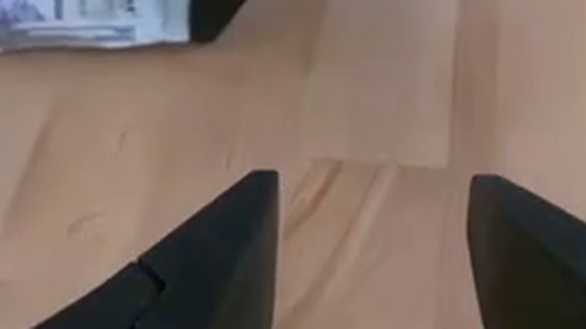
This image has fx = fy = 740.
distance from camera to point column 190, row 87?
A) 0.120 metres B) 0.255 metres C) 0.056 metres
B
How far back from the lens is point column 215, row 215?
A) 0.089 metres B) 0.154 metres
A
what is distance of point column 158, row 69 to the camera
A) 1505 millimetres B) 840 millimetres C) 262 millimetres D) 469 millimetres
C
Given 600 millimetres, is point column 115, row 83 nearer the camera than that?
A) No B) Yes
B
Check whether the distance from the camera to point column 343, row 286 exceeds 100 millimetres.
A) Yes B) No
A
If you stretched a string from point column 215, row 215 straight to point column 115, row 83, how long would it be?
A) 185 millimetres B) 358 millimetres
A
